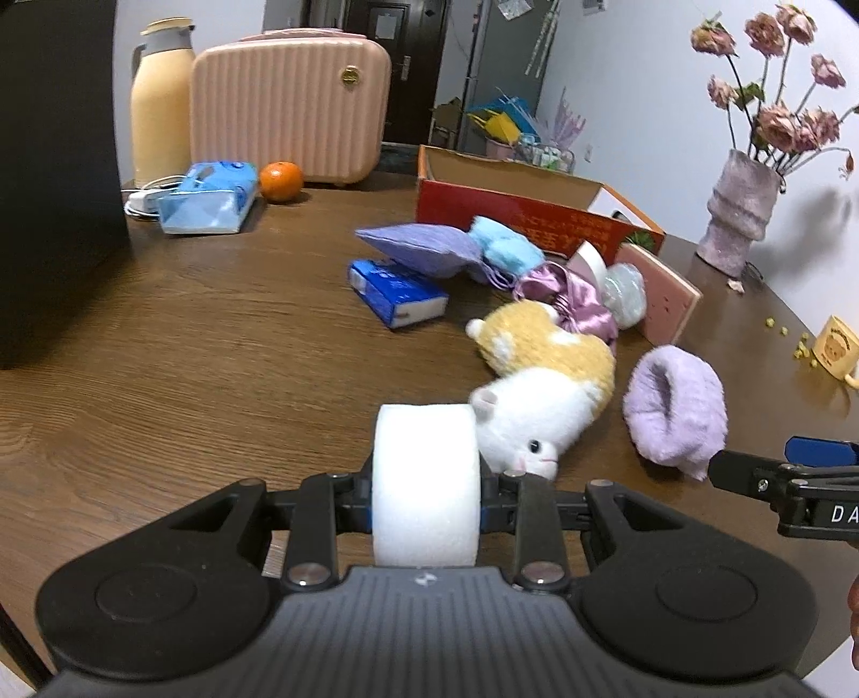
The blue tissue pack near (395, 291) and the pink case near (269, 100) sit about 41.1cm from each other.
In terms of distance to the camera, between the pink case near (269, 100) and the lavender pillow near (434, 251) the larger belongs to the pink case.
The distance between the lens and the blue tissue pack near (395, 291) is 30.9cm.
